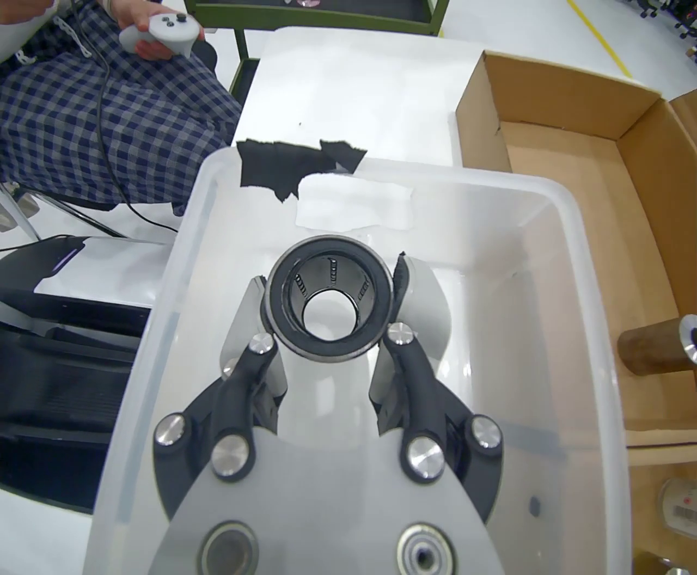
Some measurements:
**Compare the white label at (353, 201) with the spot at pixel (150, 98): which one is closer to the camera? Format: JSON**
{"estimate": "white label at (353, 201)"}

**How far into the scene is the controller at (162, 33), counting from the camera? Report lengths in millimeters. Format: JSON**
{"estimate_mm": 323}

**What's the camera's distance to the spot at pixel (492, 96)? Report lengths in millimeters. Format: JSON**
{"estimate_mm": 206}

**How far apart are the white label at (353, 201) and the spot at pixel (471, 330) in real space, point to point? Report lengths in millimeters. Format: JSON**
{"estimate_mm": 133}

